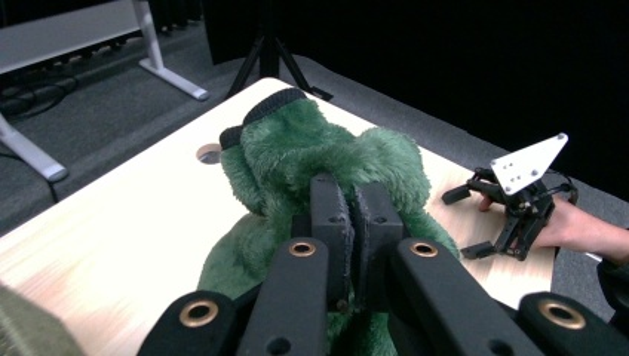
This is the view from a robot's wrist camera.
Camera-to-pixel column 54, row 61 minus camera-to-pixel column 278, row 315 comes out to 164.6 centimetres.
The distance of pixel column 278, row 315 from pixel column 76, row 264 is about 42.9 centimetres.
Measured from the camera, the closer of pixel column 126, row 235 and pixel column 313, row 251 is pixel column 313, row 251.
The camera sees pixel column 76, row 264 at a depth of 37.4 centimetres.
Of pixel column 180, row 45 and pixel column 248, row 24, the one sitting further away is pixel column 180, row 45.
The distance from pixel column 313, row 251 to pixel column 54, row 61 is 223.1 centimetres.
